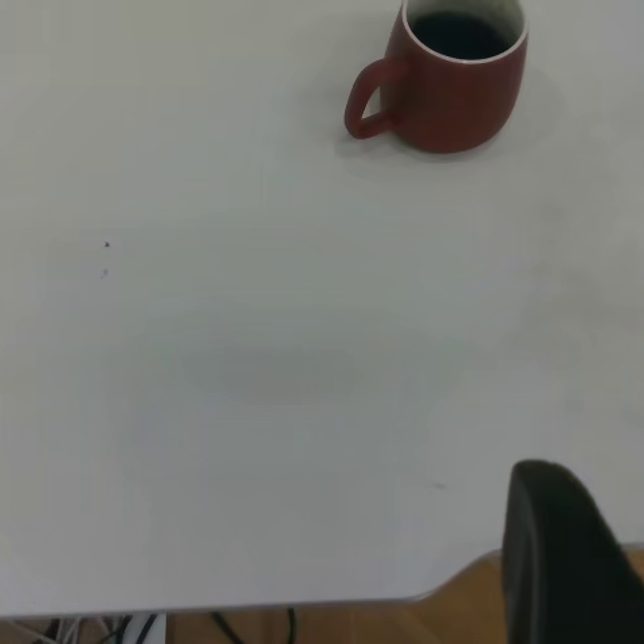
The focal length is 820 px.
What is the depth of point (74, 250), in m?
0.55
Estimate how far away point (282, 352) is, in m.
0.51
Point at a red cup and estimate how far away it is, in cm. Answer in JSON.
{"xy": [444, 103], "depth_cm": 53.3}
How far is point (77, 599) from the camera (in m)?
0.45
